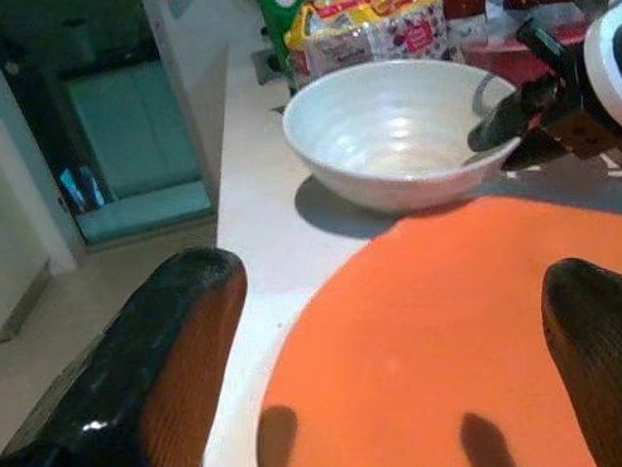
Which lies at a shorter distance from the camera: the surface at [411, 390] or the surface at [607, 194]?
the surface at [411, 390]
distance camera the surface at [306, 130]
369 millimetres
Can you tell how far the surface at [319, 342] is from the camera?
235 millimetres
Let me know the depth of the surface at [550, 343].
95 millimetres
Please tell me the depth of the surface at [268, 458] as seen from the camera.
181 millimetres
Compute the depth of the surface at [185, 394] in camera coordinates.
73 millimetres
